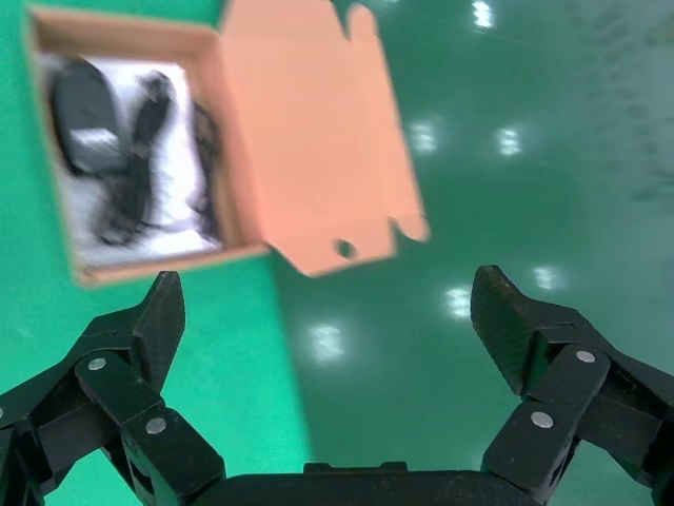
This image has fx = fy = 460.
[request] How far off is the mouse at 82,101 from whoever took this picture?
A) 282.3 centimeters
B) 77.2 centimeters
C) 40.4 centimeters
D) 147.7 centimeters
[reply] C) 40.4 centimeters
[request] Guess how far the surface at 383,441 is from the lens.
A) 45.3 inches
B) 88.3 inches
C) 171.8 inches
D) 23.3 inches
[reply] D) 23.3 inches
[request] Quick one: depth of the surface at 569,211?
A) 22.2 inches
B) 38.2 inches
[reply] B) 38.2 inches
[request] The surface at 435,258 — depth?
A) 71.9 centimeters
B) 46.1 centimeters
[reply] A) 71.9 centimeters
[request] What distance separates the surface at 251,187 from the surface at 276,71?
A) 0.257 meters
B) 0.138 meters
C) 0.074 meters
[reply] B) 0.138 meters
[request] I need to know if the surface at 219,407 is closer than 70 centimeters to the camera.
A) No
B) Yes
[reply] B) Yes
